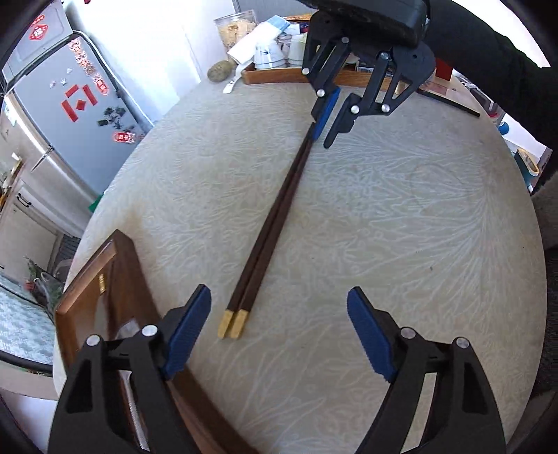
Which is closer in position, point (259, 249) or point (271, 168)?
point (259, 249)

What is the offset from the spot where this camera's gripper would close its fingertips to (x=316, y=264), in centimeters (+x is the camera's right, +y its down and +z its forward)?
(3.0, -1.0, 2.8)

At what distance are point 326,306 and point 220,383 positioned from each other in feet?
0.323

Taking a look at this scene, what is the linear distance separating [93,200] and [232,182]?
0.717m

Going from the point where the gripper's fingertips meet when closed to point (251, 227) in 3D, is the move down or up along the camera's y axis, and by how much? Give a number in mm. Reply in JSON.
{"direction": "up", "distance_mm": 37}

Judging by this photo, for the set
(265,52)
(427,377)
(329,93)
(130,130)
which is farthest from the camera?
(130,130)

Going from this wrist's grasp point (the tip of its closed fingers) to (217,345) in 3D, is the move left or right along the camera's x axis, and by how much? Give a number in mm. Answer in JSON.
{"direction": "left", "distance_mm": 45}

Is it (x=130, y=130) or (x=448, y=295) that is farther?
(x=130, y=130)

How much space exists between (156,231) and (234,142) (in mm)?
141

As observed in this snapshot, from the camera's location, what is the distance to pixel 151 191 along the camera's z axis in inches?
9.32

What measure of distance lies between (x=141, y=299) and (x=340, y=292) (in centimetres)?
16.3

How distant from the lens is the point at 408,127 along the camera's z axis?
0.704 feet

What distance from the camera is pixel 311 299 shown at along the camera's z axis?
0.147 m

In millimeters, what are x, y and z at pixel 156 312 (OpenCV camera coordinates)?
(-107, 72, 159)

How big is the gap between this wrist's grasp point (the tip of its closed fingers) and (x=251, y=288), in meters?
0.031

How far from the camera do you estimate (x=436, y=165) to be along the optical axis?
18.1 cm

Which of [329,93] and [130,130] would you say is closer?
[329,93]

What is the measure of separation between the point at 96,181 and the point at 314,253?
82.1cm

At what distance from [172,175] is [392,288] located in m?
0.267

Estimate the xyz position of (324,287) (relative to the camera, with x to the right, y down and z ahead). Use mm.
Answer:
(34, 41, 149)

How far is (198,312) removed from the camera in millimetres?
94

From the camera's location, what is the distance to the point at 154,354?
0.196ft

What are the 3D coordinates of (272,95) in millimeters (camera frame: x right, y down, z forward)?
(-7, -216, 294)

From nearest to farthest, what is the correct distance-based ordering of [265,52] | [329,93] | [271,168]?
[329,93], [271,168], [265,52]

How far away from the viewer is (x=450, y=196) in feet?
0.530

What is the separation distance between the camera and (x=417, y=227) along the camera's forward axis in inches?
6.12

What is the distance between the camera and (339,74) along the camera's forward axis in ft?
0.886
